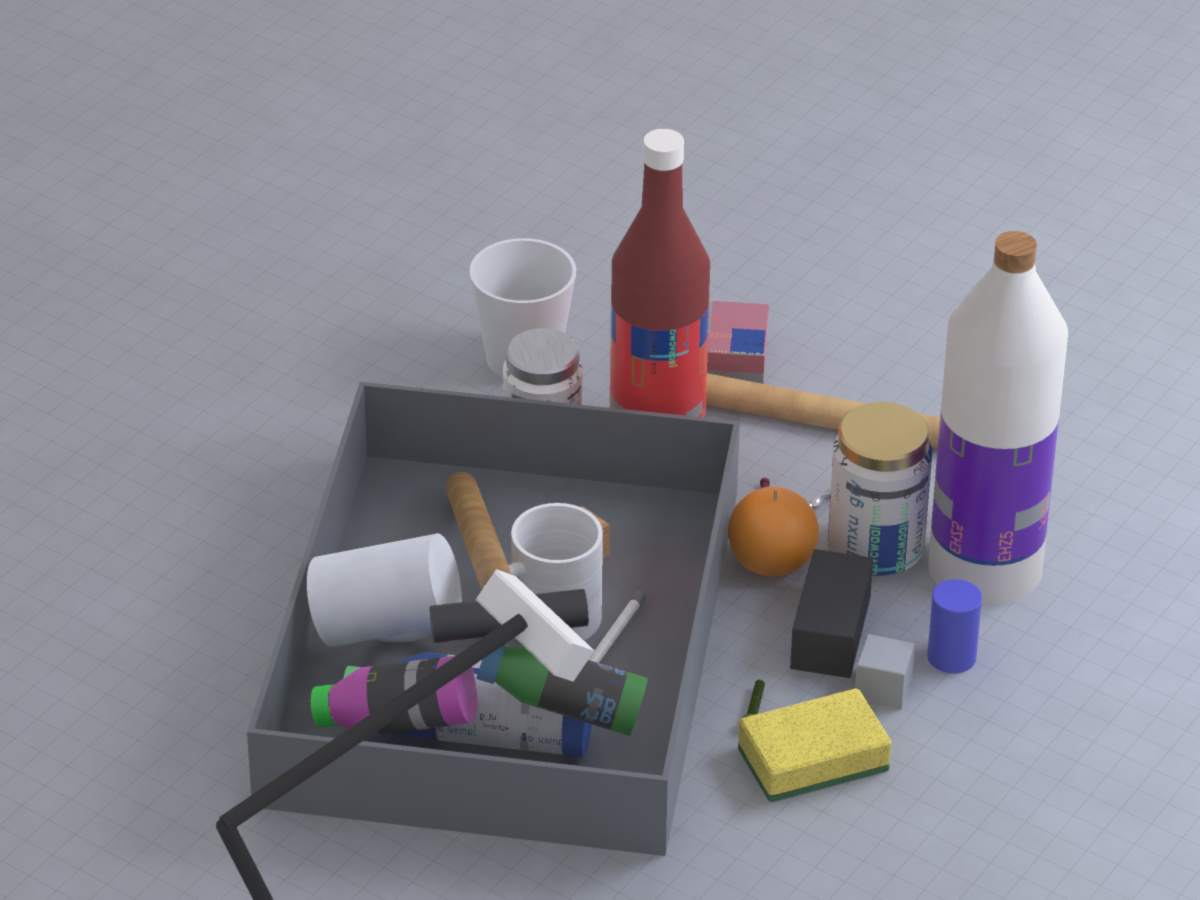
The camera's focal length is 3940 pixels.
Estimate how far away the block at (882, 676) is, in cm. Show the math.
Actual size ≈ 4.9 cm
Edge pixels: (877, 704), (890, 638)
Size in pixels = √((890 - 877)² + (704 - 638)²) = 67 px
Depth = focal length · actual size / size in pixels = 3940 · 4.9 / 67 = 288.1 cm
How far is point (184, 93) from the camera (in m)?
3.519
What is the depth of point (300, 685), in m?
2.925
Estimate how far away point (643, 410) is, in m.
3.071
